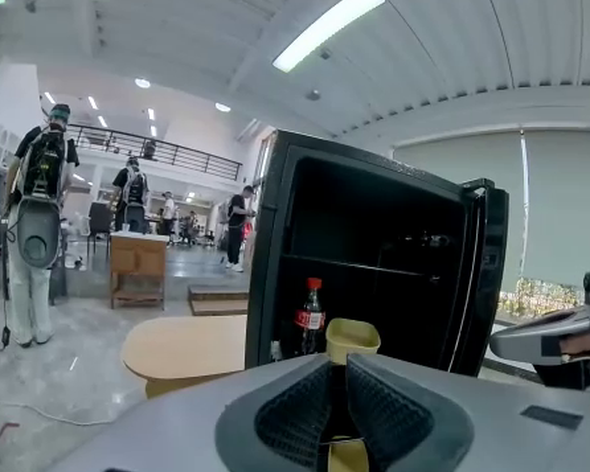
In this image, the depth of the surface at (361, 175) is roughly 28.5 centimetres.
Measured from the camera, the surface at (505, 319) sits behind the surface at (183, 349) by 45.0 centimetres.
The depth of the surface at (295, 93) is 240.2 centimetres.
